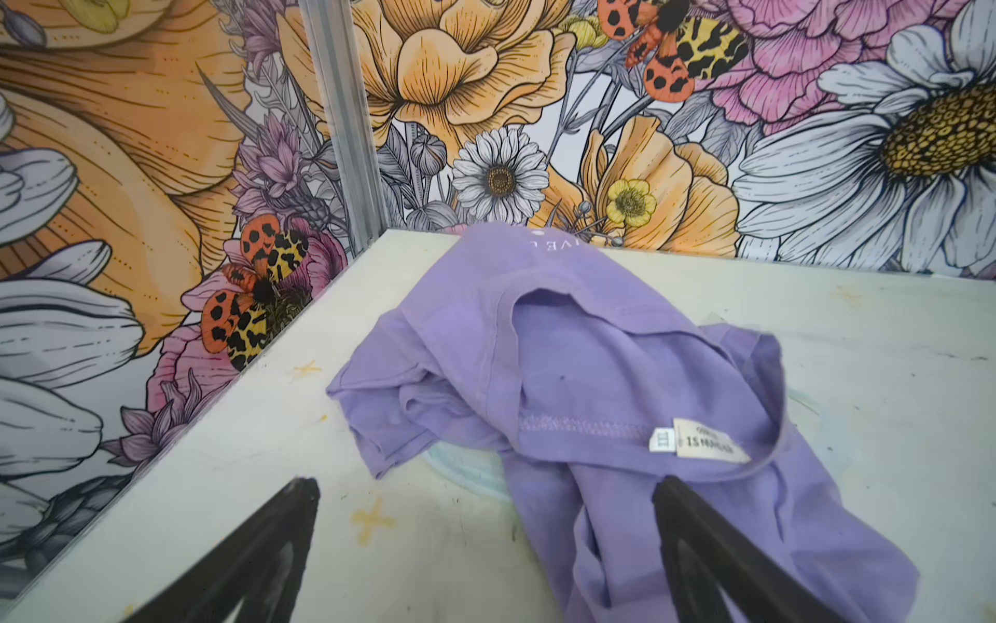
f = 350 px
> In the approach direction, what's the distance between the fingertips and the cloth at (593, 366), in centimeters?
Around 9 cm forward.
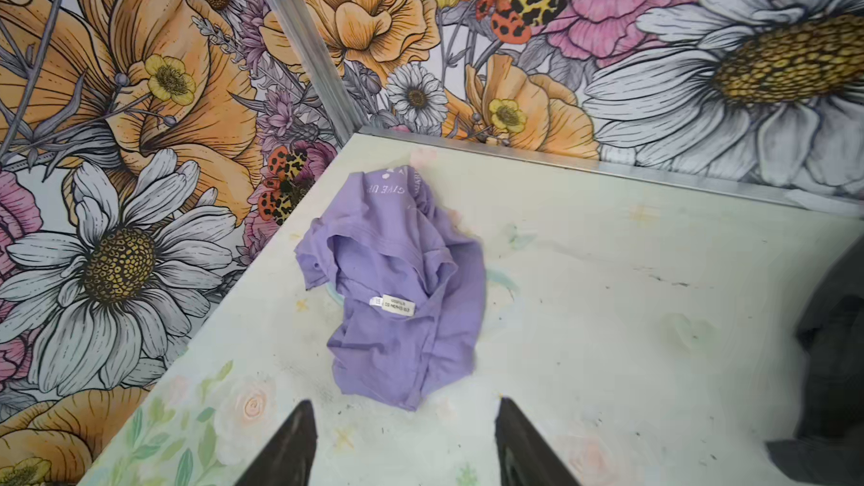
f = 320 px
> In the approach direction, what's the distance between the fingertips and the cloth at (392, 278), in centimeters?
Around 26 cm forward.
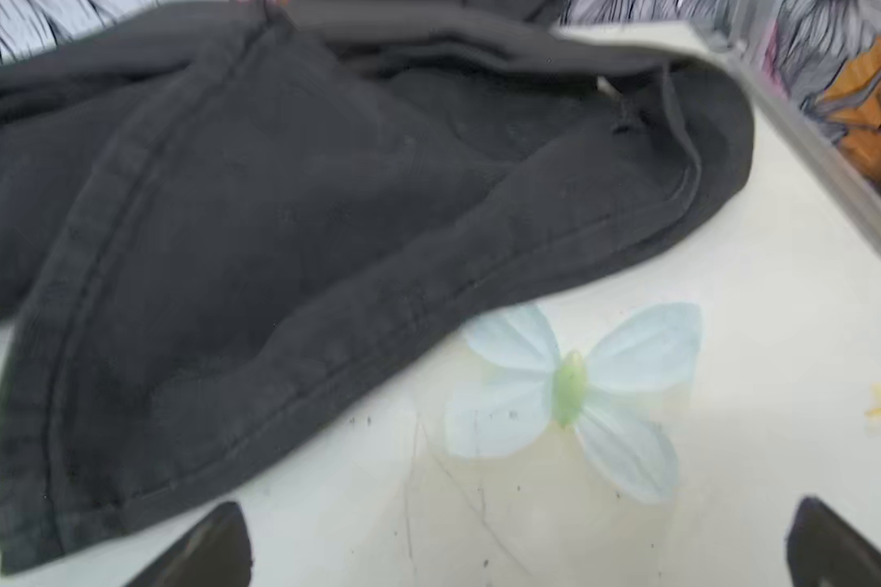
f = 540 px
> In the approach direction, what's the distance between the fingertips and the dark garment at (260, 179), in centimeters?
Around 14 cm forward.
